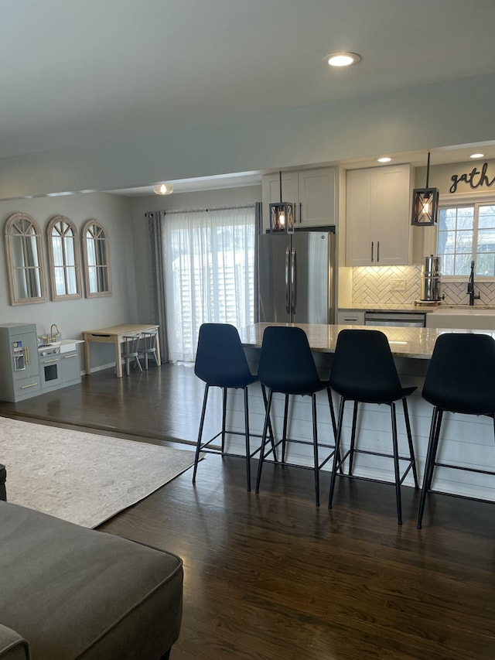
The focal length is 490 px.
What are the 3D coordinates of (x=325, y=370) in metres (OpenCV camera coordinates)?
(0.56, 0.29, 3.51)

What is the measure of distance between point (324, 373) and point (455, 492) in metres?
1.13

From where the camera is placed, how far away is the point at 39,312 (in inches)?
252

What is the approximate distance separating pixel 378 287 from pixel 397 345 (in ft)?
10.1

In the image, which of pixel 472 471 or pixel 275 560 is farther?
pixel 472 471

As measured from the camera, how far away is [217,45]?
2.43 m

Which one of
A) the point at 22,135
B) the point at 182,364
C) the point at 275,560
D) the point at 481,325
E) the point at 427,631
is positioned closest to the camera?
the point at 427,631

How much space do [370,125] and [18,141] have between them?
2.97m

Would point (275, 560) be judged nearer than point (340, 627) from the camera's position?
No

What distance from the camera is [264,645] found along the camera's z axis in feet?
6.45

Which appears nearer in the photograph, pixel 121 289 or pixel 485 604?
pixel 485 604

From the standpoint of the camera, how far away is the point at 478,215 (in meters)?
5.58

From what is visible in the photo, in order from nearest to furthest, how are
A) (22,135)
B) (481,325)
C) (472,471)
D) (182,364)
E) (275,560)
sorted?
1. (275,560)
2. (472,471)
3. (22,135)
4. (481,325)
5. (182,364)

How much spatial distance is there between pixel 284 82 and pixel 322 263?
2.55m

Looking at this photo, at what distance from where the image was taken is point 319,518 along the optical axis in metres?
2.92

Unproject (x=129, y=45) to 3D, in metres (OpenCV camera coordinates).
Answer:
(-0.58, -1.39, 2.40)

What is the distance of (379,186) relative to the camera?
18.0 feet

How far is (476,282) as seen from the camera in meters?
5.61

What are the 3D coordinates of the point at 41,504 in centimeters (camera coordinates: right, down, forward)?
(-131, 111, 312)

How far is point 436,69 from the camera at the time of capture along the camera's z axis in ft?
9.16

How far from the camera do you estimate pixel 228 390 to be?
3.96 m

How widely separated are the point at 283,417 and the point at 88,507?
147 cm

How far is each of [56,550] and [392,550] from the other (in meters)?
1.73
